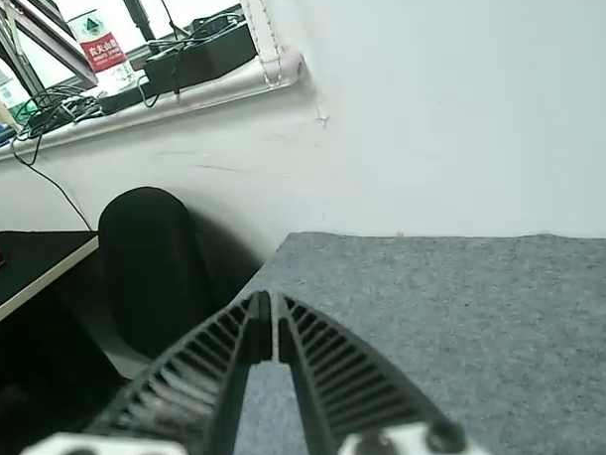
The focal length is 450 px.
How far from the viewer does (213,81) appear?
0.687m

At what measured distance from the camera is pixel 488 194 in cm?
55.0

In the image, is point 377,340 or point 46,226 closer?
point 377,340

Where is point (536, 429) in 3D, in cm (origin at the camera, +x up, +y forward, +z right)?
(-15.6, 34.9, 18.0)

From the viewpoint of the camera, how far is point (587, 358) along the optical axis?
0.385 m

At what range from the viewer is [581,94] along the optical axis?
0.449 meters

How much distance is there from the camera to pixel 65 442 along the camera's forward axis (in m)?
0.073

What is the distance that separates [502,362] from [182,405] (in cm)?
39.2

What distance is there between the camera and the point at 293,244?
0.727m

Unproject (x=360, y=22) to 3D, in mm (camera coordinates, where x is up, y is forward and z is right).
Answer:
(240, 529, 67)

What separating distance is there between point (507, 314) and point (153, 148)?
2.182ft

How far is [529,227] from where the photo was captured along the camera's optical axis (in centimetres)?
54.4

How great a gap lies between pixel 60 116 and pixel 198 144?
44.8 centimetres

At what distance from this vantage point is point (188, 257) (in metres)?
0.779

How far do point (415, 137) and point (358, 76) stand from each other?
0.339 feet

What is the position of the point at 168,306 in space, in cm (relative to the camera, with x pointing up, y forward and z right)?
(-14.6, 82.5, -24.9)

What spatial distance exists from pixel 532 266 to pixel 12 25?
48.65 inches

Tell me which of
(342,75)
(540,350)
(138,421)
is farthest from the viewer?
(342,75)

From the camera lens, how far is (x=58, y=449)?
7.1 cm

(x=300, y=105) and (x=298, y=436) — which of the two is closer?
(x=298, y=436)

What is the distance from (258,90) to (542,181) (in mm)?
388

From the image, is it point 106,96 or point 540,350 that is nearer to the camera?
point 540,350

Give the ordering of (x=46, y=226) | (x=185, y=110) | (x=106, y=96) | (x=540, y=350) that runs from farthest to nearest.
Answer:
1. (x=46, y=226)
2. (x=106, y=96)
3. (x=185, y=110)
4. (x=540, y=350)
